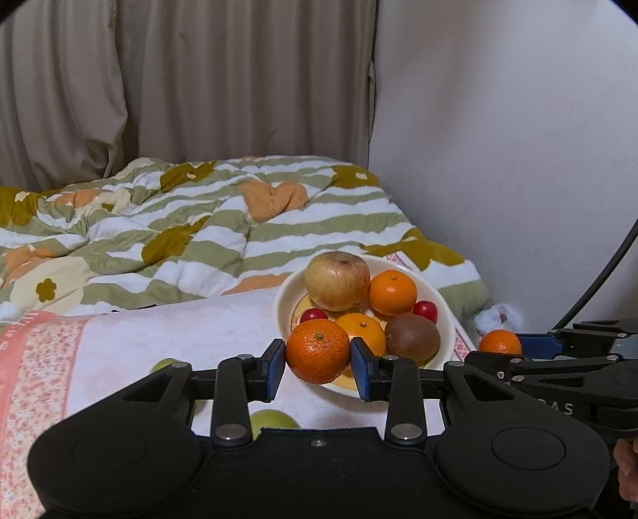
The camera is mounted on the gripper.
The image puts pixel (316, 274) at a depth of 32.0 cm.
The camera depth at pixel (127, 315) is 32.5 cm.
Seen from the camera, of pixel (134, 149) and pixel (162, 86) the further one is pixel (134, 149).
